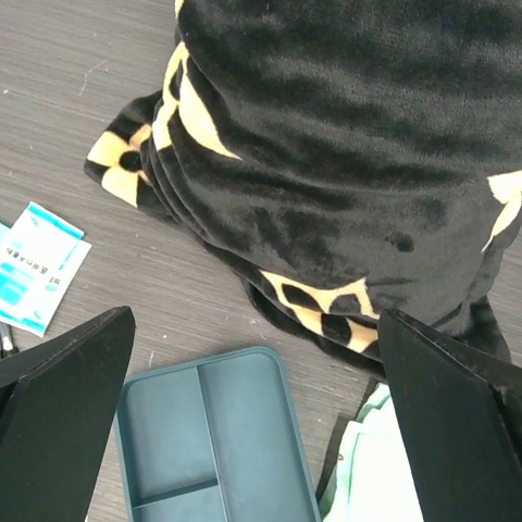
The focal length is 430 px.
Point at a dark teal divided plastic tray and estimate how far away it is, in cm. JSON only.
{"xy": [212, 451], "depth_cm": 39.0}
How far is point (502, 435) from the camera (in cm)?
7.4
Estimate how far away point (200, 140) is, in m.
0.327
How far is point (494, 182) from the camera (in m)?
0.278
